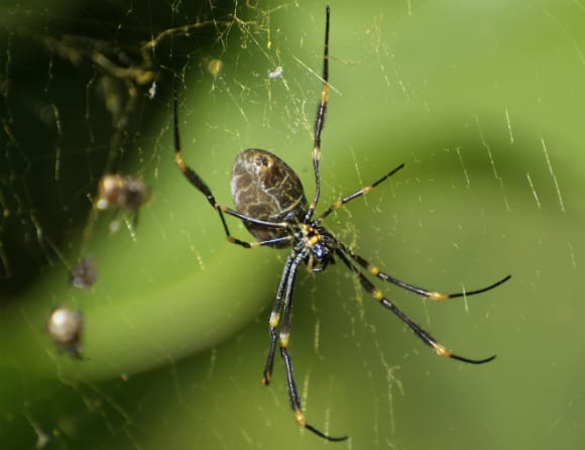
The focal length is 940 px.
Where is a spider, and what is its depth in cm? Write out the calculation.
Position in the image: (304, 236)
Edge pixels: (177, 88), (346, 436)
Size in the image = sqrt((346 - 177)^2 + (436 - 88)^2) = 387 px
True size ≈ 6.7 cm
Distance = focal length * true size / size in the image = 940 * 6.7 / 387 = 16.3 cm
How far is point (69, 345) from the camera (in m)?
0.186
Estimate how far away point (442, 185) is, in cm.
16.1
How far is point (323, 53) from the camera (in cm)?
15.6
